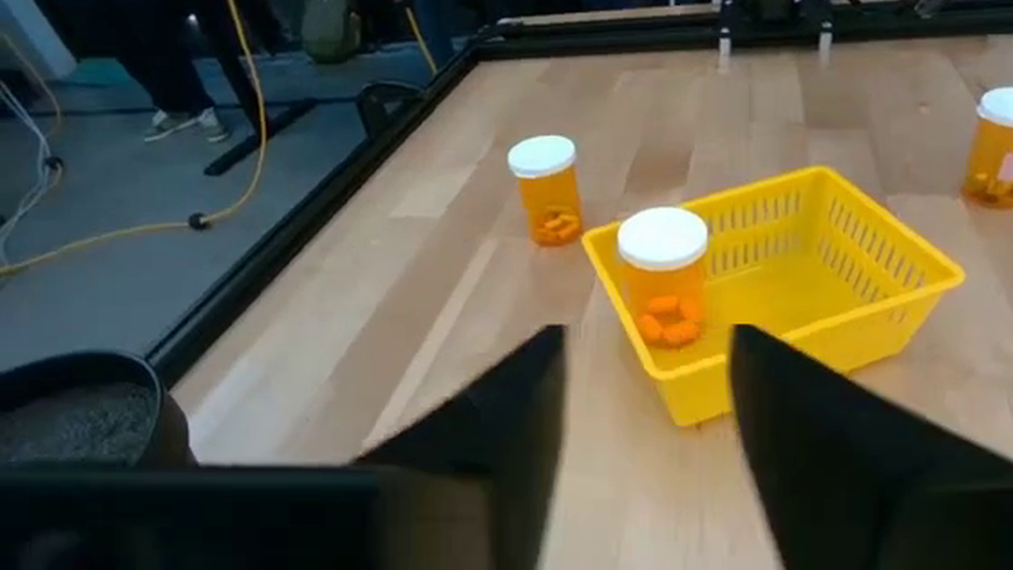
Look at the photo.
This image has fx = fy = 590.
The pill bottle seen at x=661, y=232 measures 1.6 inches across.
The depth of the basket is 13.6 inches.
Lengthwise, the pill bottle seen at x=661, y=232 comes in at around 2.9 inches.
